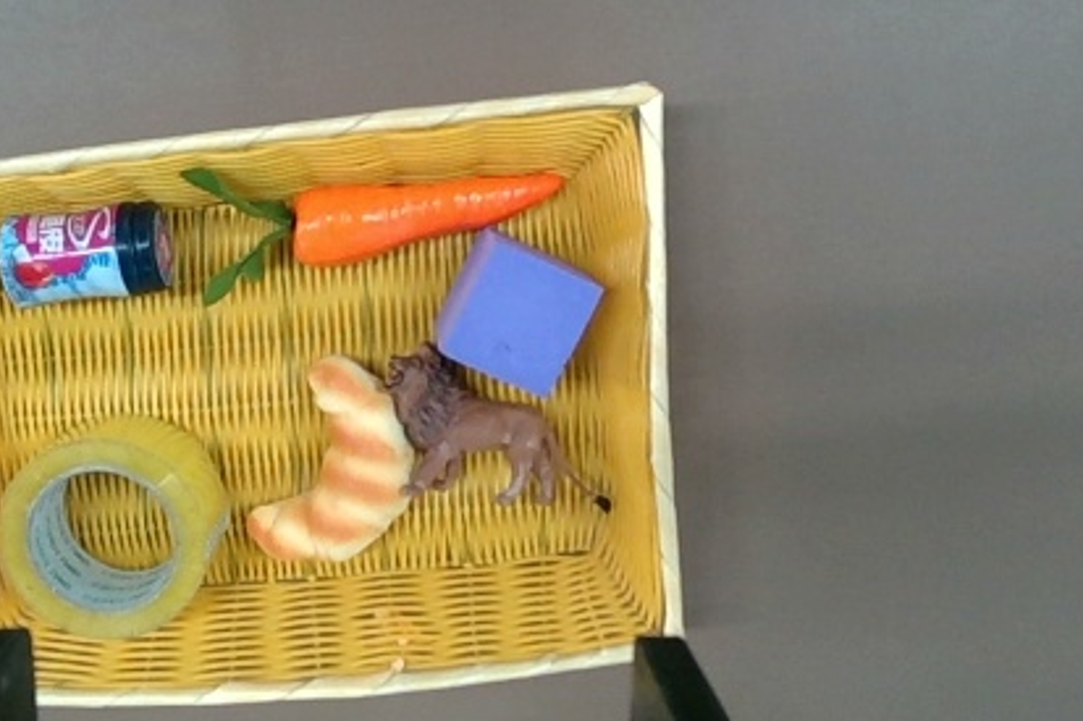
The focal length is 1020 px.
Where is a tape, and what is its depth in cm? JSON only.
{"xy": [79, 593], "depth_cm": 54.4}
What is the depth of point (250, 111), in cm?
53.8
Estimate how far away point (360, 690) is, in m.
0.497
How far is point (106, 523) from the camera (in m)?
0.575
